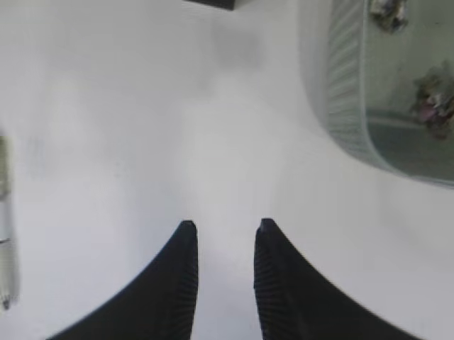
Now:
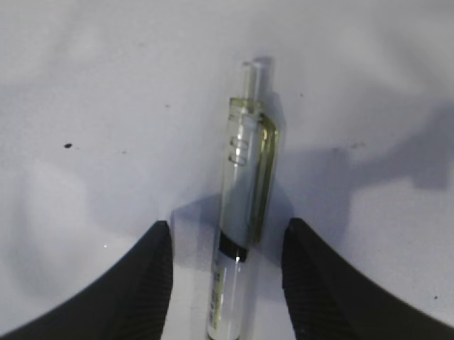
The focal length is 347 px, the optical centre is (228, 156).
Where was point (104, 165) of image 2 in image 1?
out of view
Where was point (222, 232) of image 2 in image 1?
out of view
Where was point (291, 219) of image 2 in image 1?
on the gripper
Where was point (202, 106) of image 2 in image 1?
out of view
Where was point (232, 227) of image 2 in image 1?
out of view
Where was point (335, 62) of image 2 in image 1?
[24, 110]
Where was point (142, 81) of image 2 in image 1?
out of view
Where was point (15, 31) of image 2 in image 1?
out of view
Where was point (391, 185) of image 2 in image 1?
[61, 155]
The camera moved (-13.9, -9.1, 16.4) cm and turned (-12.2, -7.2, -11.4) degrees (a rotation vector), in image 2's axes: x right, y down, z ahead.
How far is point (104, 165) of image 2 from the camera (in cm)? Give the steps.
Match in image 1: out of view, so can't triangulate
Depth: about 12.0 cm
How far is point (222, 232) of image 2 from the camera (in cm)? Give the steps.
Match in image 1: out of view, so can't triangulate
Depth: about 11.1 cm
